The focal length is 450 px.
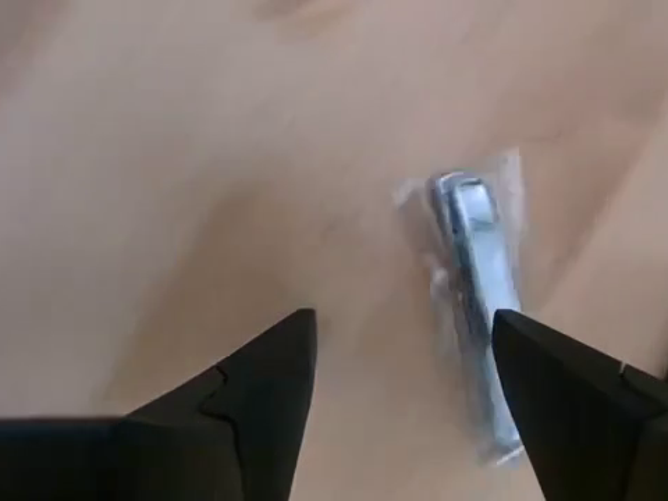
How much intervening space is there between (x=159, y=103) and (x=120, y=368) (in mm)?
58

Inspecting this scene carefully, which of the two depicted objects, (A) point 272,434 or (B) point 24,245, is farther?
(B) point 24,245

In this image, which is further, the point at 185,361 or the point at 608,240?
the point at 608,240

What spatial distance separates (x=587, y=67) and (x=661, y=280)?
0.237 ft

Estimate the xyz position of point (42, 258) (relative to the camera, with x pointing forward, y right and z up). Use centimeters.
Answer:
(9.7, -6.0, -0.2)

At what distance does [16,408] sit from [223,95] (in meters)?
0.08

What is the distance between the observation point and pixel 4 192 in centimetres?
9.4

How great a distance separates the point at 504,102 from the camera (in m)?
0.12

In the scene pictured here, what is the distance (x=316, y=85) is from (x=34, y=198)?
0.06 m

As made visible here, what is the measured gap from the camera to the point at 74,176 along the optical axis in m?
0.10

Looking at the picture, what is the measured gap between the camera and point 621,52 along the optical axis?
0.12m

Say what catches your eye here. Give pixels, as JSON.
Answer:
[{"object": "clear wrapper", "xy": [473, 313]}]

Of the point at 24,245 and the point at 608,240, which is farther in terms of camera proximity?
the point at 608,240

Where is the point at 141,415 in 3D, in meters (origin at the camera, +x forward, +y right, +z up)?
(0.063, -0.026, -0.023)

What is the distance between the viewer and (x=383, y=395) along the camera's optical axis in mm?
119

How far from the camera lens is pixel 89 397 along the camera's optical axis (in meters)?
0.10

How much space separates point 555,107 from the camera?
4.73 inches

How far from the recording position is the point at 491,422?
0.13 m
